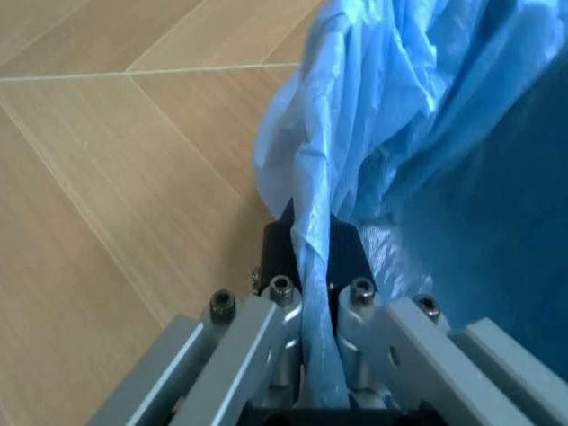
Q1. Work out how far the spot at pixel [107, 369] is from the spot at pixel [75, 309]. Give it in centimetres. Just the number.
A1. 6.3

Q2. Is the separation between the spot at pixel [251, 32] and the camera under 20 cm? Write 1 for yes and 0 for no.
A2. 0

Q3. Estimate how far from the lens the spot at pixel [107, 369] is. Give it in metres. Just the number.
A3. 0.289

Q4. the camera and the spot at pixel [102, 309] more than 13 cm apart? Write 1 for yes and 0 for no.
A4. 1

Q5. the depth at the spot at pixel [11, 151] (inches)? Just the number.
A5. 14.5

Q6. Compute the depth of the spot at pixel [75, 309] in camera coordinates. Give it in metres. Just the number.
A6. 0.306

